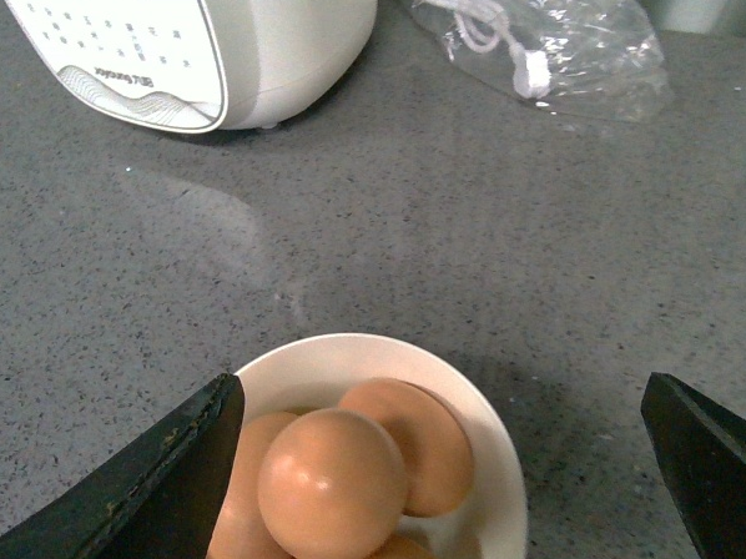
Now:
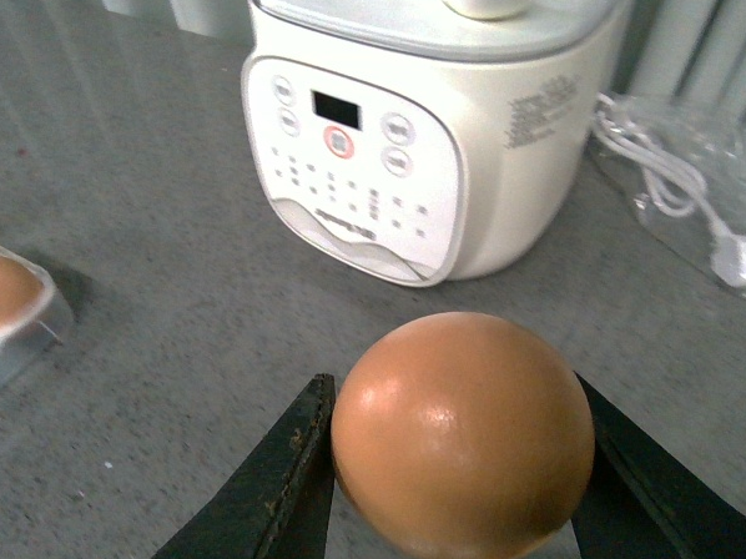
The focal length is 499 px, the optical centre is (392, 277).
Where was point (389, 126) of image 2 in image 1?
out of view
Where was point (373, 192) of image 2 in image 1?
[129, 27]
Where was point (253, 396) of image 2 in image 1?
[53, 257]
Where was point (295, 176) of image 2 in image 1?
[59, 33]
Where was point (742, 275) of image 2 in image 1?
[532, 83]
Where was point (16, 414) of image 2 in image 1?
out of view
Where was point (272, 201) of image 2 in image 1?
[57, 74]
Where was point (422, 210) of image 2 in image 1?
[176, 34]
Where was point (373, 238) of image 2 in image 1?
[152, 85]
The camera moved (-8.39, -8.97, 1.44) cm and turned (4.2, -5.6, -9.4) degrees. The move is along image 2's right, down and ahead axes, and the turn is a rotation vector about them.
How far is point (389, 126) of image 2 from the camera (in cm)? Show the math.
In image 1: out of view, so can't triangulate
Depth by eye ≈ 24.3 cm
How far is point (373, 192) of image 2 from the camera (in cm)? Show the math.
In image 1: (129, 27)
Lens distortion: small
Corrected for the turn = (129, 27) rotated by (-4.2, 5.6, 9.4) degrees = (233, 48)
Shift in y = 48 - 192 = -144 px
Pixels from centre = 48 - 277 = -229 px
Depth = (focal length * move down - pixels from centre * move ahead) / shift = (499 * (-8.97) - (-229) * 1.44) / (-144) = (-4476.03 - (-329.76)) / (-144) = -4146.27 / (-144) = 28.8 cm
